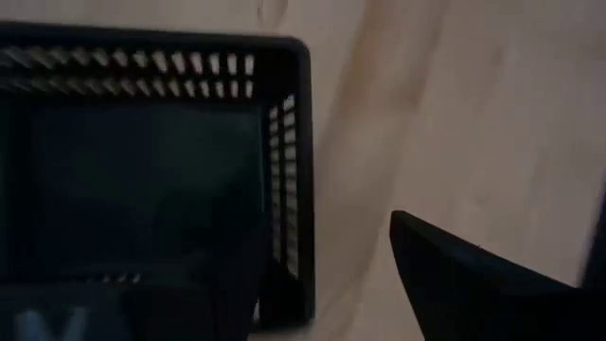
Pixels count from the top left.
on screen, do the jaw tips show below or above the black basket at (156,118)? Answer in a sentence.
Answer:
The jaw tips appear below the black basket at (156,118) in the image.
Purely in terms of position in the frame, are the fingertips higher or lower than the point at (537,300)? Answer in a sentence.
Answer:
In the frame, the fingertips appear higher than the point at (537,300).
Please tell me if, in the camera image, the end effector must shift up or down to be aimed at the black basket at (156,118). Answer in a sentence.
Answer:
From the wrist cam's viewpoint, getting the tool on the black basket at (156,118) means going up.
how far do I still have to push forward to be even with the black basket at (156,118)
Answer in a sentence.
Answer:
Measured along the approach axis, the fingertips are short of the black basket at (156,118) by 0.058 m.
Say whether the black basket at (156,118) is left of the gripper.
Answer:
yep
